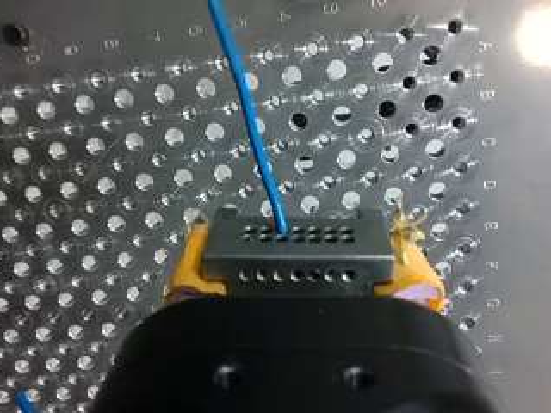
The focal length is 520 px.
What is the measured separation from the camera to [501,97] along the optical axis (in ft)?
0.797

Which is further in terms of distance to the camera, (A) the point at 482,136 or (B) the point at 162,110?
(B) the point at 162,110

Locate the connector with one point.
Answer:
[295, 250]

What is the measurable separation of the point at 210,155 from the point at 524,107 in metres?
0.157

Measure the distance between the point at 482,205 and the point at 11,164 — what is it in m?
0.251

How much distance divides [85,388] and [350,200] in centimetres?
20.0

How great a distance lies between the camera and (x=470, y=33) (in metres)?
0.238

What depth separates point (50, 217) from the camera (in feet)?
0.974

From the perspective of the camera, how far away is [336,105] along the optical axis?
0.257 meters

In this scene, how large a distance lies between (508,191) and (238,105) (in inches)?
5.61

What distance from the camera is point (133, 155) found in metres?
0.282

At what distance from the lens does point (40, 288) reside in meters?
0.307

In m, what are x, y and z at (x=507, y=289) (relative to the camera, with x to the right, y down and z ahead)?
(0.122, 0.044, 0.268)

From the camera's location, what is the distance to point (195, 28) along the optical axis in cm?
25.9

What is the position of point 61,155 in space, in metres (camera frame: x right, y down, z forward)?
(-0.115, -0.027, 0.285)

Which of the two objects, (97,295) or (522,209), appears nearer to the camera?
(522,209)

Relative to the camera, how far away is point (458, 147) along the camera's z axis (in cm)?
25.2

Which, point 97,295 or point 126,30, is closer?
point 126,30
